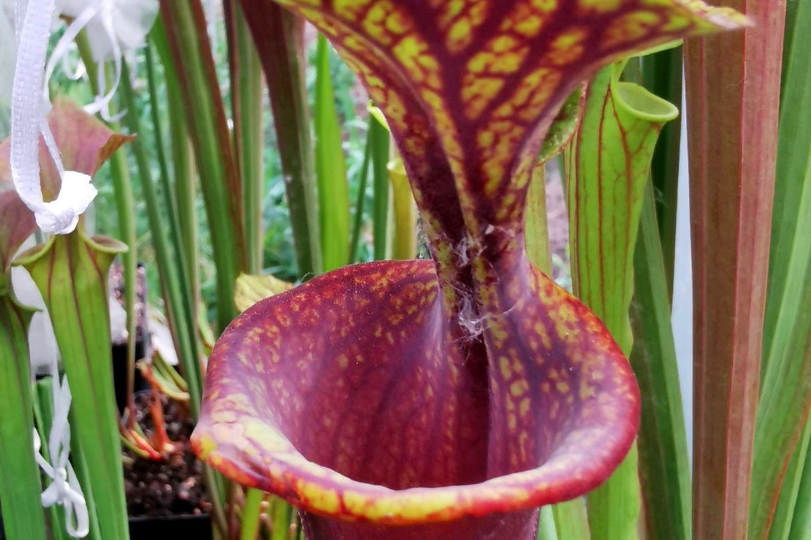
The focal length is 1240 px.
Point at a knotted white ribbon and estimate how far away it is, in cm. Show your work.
Position in the image: (62, 463)
Edge pixels: (53, 367), (70, 535)
Span in pixels = sqrt((70 - 53)**2 + (535 - 367)**2) = 169 px
Physical span ~ 6.0 cm
Depth = focal length * physical span / span in pixels = 1240 * 6.0 / 169 = 44.0 cm
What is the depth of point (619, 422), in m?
0.28
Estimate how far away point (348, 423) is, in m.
0.34
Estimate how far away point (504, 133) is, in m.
0.27
